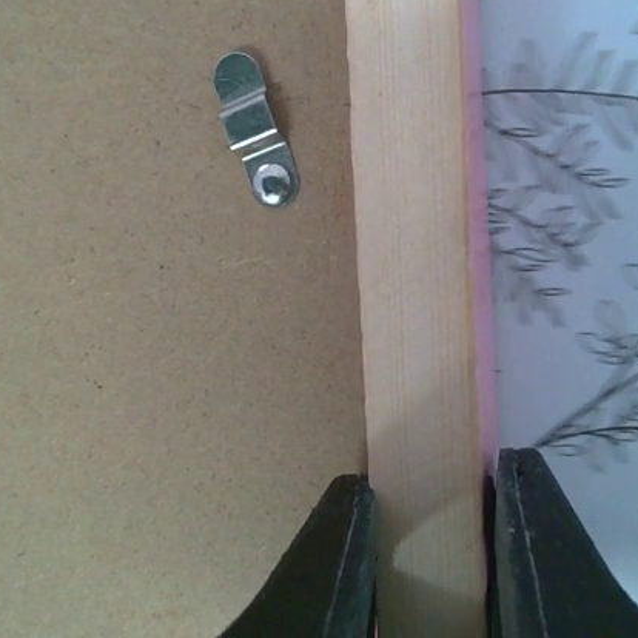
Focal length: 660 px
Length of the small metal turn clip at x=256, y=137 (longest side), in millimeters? 25 millimeters
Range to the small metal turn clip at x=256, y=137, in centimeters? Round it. 10 centimeters
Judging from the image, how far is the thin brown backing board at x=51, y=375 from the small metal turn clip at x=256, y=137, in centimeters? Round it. 6 centimeters
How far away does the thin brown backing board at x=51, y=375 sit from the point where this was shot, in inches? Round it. 5 inches
